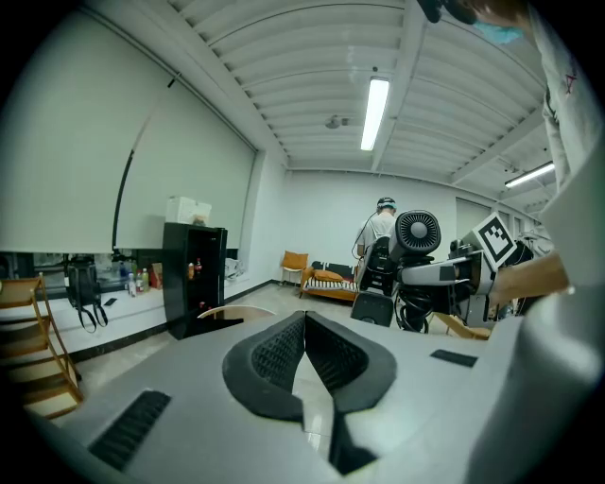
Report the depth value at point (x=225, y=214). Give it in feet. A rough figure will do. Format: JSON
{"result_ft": 6}
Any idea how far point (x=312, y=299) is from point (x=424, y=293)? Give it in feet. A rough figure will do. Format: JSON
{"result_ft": 8}
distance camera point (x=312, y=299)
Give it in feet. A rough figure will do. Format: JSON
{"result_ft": 8}
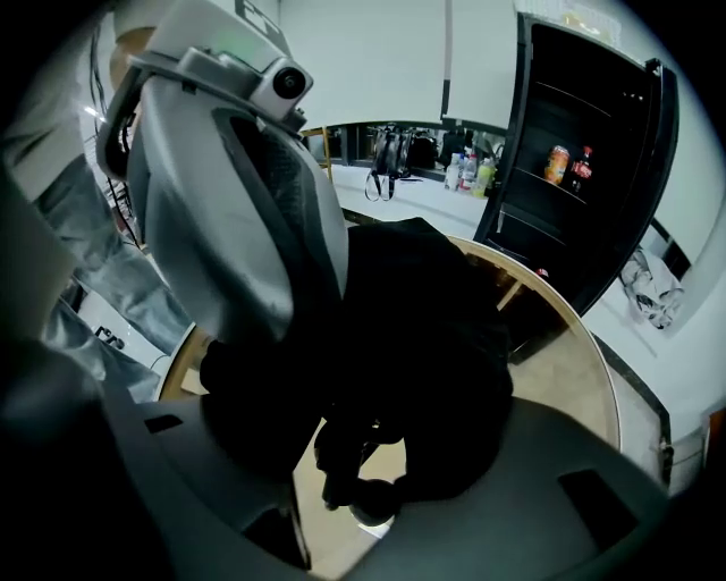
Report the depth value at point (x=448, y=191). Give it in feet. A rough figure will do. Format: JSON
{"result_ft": 3}
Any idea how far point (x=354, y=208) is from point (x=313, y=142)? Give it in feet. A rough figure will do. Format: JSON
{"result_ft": 5}
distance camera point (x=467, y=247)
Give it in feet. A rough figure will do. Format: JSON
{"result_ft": 1}
